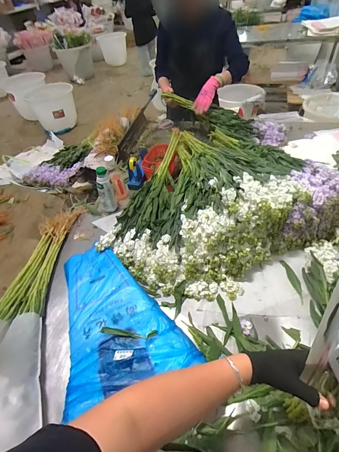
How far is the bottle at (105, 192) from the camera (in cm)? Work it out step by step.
Edge pixels: (98, 166), (112, 213)
Real size ≈ 20.0 cm
Size in pixels = √((112 − 98)² + (213 − 166)²) = 49 px
Focal length ≈ 250 px
Depth = focal length × real size / size in pixels = 250 × 20.0 / 49 = 102.0 cm
